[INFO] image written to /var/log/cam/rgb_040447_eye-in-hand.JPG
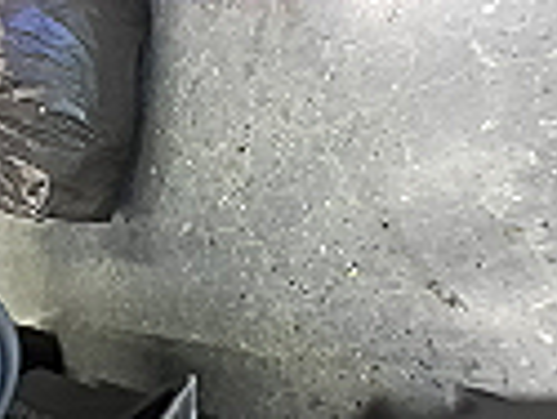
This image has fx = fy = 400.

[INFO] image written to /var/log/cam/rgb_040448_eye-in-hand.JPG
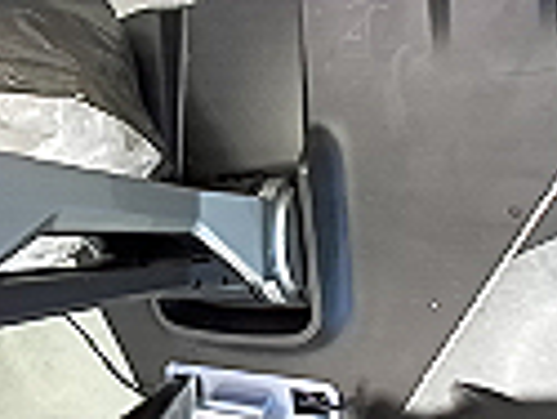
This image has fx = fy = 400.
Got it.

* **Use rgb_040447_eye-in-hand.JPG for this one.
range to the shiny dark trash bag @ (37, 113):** 37.5 cm.
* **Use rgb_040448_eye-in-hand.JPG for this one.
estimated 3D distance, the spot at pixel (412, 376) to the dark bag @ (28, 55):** 42.8 cm.
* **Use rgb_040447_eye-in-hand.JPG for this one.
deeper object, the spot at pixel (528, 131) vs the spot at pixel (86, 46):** The spot at pixel (86, 46).
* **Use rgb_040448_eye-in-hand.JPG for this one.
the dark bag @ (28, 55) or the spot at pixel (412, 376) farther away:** The spot at pixel (412, 376).
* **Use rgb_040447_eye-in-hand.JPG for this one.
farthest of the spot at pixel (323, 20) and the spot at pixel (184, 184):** The spot at pixel (184, 184).
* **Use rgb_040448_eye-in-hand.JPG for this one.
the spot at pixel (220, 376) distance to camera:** 47.5 cm.
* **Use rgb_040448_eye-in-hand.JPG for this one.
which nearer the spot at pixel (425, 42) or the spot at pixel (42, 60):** The spot at pixel (42, 60).
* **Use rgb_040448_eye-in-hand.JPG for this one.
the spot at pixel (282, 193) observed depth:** 36.7 cm.
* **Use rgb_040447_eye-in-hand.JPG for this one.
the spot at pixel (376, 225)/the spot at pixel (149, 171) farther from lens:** The spot at pixel (149, 171).
